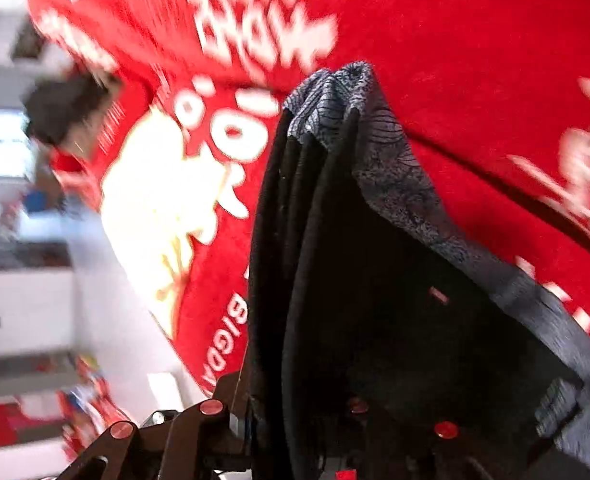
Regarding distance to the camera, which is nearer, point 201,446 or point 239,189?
point 201,446

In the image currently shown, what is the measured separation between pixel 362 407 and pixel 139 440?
0.065 metres

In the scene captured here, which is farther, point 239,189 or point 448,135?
point 239,189

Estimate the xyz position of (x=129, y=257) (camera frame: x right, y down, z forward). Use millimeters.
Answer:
(-355, 30, 564)

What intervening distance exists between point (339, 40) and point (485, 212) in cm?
18.4

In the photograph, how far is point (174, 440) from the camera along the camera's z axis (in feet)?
0.179

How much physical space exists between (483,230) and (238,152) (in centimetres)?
32.6

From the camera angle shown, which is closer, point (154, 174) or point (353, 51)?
point (353, 51)

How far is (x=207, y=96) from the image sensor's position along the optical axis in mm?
484

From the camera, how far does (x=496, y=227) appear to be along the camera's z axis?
0.209 metres

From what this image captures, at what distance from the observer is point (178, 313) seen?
0.445 meters

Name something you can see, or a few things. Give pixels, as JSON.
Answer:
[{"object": "red cloth", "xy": [480, 44]}, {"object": "waistband", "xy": [385, 154]}, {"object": "pants", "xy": [385, 259]}]

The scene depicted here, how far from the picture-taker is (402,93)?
8.29 inches

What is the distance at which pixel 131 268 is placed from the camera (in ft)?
1.813

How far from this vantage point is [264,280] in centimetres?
8.8

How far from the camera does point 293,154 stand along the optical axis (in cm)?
9.6

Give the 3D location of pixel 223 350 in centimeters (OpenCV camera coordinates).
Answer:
(-9.7, 14.9, 37.7)

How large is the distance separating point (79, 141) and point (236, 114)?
0.941 meters
